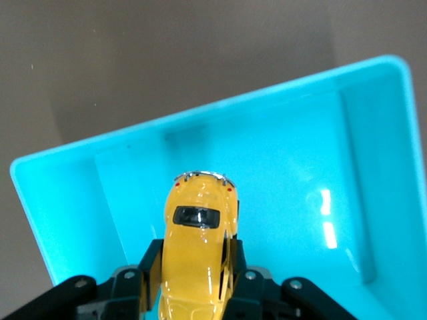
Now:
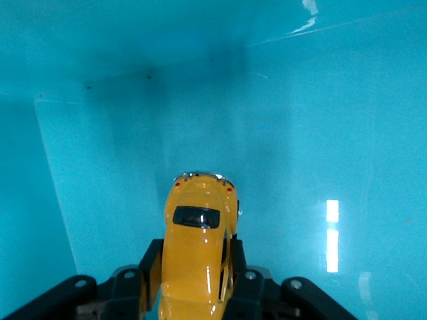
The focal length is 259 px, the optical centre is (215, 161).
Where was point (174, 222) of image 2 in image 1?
moved
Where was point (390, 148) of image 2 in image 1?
[312, 169]
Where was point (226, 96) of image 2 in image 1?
[215, 145]
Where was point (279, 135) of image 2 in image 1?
[249, 166]
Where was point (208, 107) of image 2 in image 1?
[205, 152]
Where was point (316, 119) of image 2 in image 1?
[269, 155]
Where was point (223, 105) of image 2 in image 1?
[214, 151]
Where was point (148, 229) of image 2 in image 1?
hidden
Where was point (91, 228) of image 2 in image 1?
[137, 232]
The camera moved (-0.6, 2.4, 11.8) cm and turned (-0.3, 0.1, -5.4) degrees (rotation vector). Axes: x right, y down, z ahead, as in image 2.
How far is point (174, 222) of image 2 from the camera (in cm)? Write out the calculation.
In image 1: it moved, so can't triangulate
Depth by eye ~ 14.2 cm
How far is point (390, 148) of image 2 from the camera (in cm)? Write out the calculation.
In image 1: (312, 169)
Lens distortion: small
Without the rotation = (312, 169) rotated by (0.3, -0.1, 5.4) degrees = (310, 177)
Shift in x = 310 - 390 = -80 px
Pixels from centre = 310 - 215 = 95 px
Depth = (focal length * move right - pixels from centre * move ahead) / shift = (259 * (-0.6) - 95 * 11.8) / (-80) = (-155.4 - 1121) / (-80) = -1276.4 / (-80) = 16.0 cm
